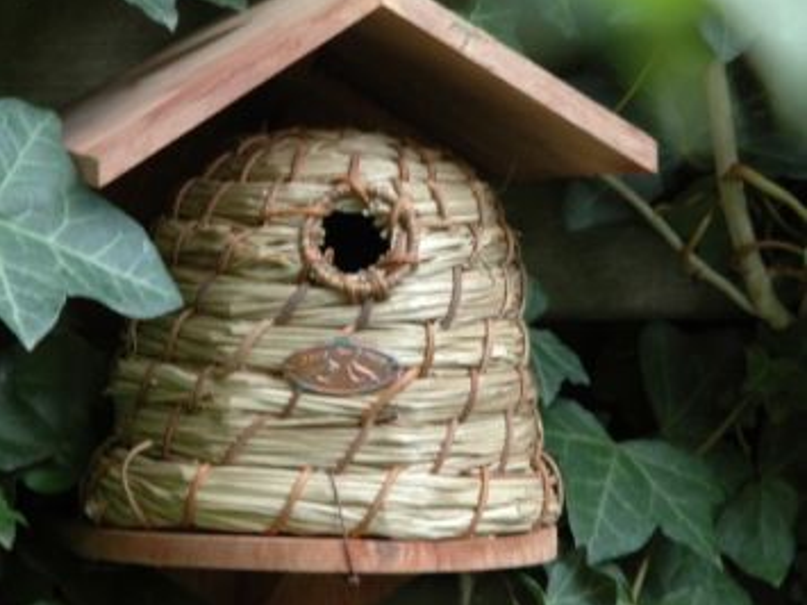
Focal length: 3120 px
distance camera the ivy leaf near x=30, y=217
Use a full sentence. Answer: Seen from the camera, the ivy leaf near x=30, y=217 lies at a depth of 1046 millimeters.
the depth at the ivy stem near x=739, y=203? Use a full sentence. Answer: The ivy stem near x=739, y=203 lies at roughly 1264 millimeters from the camera.
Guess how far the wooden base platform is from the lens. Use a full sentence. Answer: The estimated depth of the wooden base platform from the camera is 1025 millimeters.
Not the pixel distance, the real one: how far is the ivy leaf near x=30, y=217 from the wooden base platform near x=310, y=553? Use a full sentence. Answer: The wooden base platform near x=310, y=553 lies at a distance from the ivy leaf near x=30, y=217 of about 147 millimeters.
